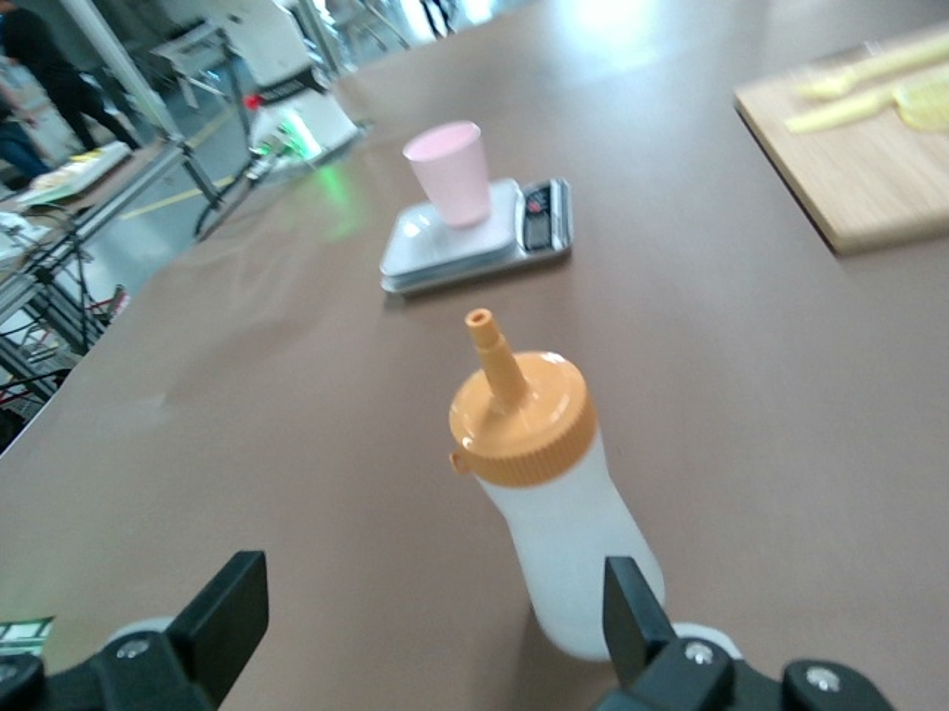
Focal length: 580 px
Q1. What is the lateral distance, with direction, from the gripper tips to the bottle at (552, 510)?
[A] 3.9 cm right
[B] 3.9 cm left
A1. A

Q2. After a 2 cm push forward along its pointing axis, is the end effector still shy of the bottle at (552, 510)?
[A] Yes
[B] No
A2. A

